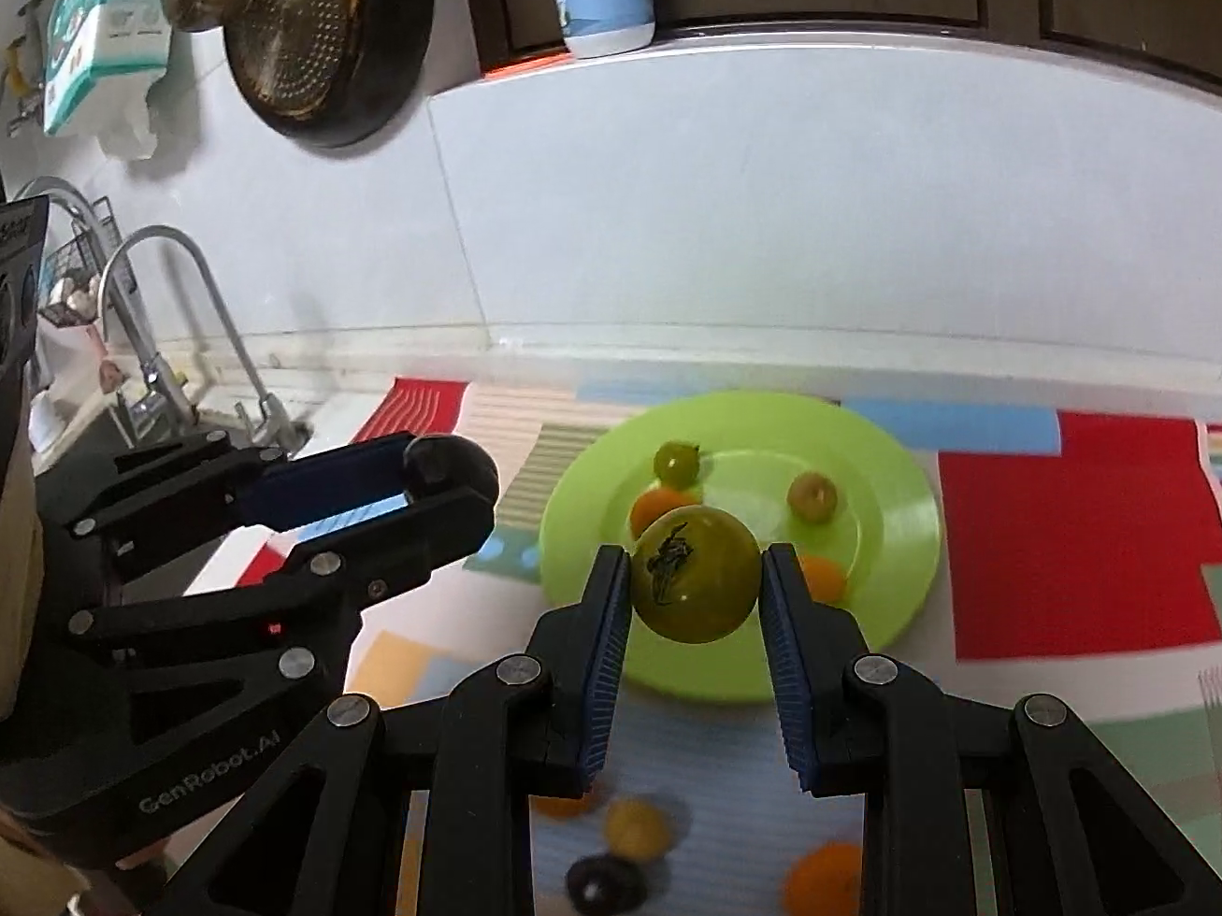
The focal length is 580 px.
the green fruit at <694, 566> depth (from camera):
0.110 m
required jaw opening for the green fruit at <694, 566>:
0.026 m
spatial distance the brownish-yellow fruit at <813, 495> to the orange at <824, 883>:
0.197 m
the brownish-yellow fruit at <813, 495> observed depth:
0.302 m
